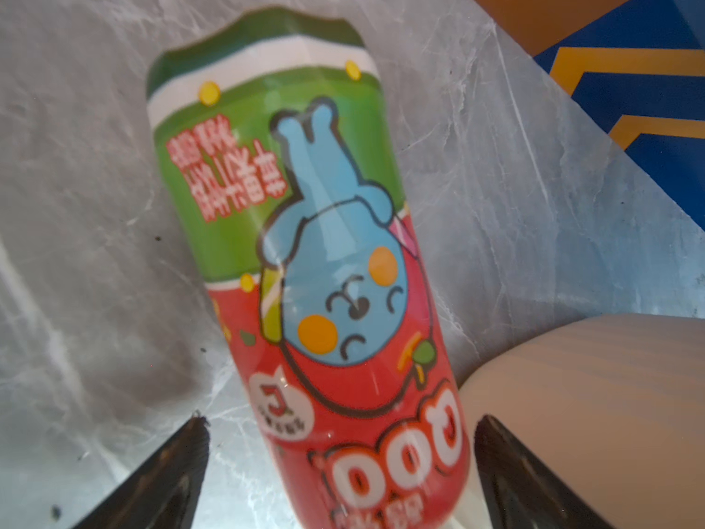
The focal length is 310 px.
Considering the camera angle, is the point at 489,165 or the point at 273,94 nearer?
the point at 273,94

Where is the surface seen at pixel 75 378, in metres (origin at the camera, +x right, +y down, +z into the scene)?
(-0.084, 0.032, 0.092)

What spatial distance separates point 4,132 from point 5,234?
27 mm

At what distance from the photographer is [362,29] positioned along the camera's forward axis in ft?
0.448

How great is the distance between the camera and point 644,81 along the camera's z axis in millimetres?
207

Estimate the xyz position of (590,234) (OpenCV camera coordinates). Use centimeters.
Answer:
(16.7, -2.0, 22.5)

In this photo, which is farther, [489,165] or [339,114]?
[489,165]

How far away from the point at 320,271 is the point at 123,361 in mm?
78

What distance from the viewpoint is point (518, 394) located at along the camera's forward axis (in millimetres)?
139

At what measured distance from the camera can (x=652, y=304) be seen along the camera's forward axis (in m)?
0.267

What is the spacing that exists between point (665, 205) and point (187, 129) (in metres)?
0.374

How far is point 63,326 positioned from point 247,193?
0.252ft

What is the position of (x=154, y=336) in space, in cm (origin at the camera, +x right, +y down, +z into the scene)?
(-6.5, 2.2, 10.2)

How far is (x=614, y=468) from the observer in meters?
0.099

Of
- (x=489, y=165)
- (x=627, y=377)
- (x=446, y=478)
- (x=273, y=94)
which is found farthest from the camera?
(x=489, y=165)

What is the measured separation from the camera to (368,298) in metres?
0.070

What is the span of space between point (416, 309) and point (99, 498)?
11.1cm

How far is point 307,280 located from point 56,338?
0.083m

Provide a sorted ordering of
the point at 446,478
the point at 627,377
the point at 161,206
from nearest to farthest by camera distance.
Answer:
the point at 446,478 < the point at 161,206 < the point at 627,377

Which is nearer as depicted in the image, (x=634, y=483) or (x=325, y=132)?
(x=325, y=132)

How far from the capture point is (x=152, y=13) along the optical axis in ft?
0.327

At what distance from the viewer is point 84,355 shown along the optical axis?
0.305 feet

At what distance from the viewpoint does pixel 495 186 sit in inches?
7.02
